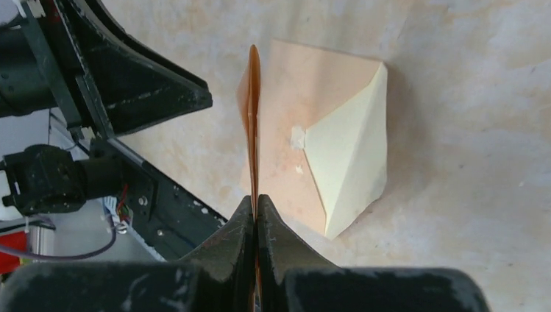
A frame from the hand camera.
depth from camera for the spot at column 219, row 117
About 0.365m from the camera.
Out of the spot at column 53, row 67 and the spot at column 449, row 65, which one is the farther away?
The spot at column 449, row 65 is further.
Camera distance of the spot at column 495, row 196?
It's about 0.218m away.
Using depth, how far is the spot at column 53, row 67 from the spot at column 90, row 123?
Around 0.042m, point to point.
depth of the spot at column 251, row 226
Somewhere near 0.104m.
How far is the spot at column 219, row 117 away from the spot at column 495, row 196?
About 0.269m apart.
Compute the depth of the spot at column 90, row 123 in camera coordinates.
About 0.218m.
